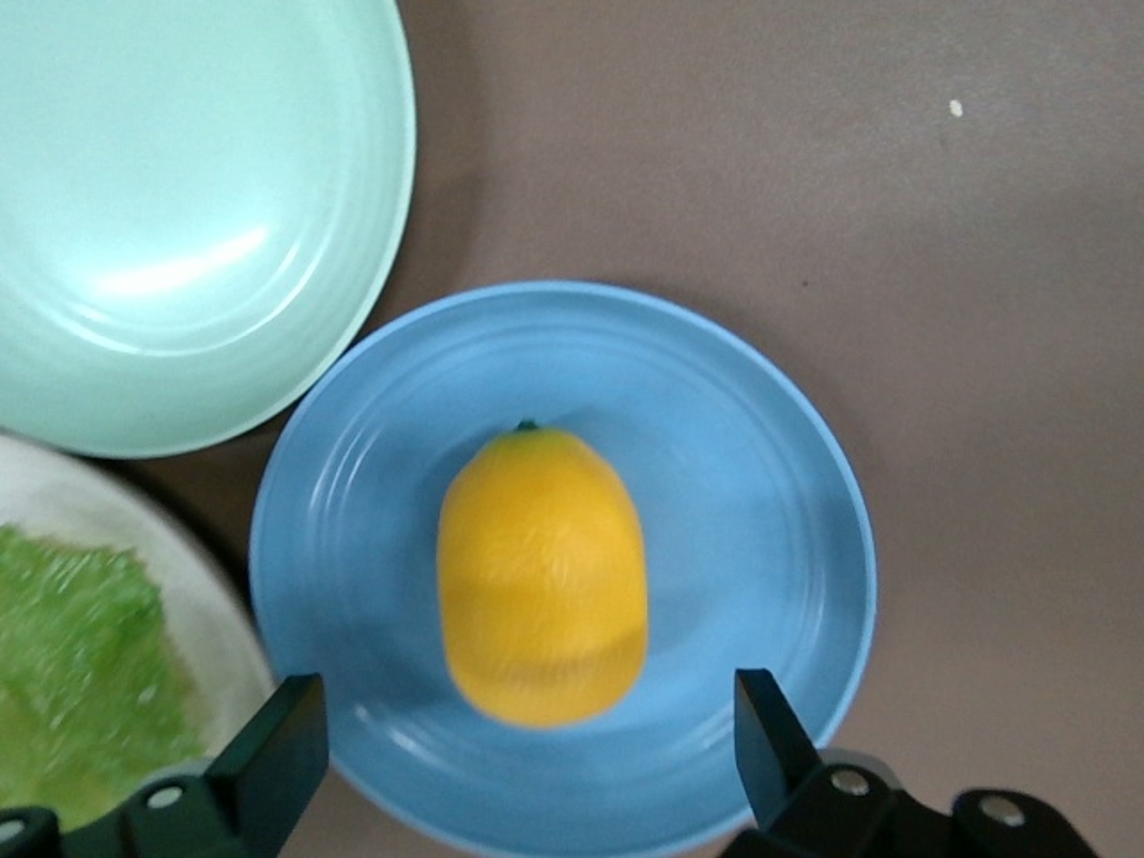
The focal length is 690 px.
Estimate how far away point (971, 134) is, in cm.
19.8
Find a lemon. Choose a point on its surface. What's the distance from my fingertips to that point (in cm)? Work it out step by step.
Where the fingertips would meet: pixel (531, 683), depth ≈ 16.4 cm
Lemon: pixel (542, 572), depth ≈ 17.6 cm
Ahead = object depth - fingertip depth = 17.6 - 16.4 = 1.2 cm
Right of the fingertips ≈ 0.2 cm
Down from the fingertips ≈ -2.4 cm
Distance = √(ahead² + right² + down²) = √(1.2² + 0.2² + (-2.4)²) = 2.7 cm
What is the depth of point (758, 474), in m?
0.211
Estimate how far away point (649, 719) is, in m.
0.237
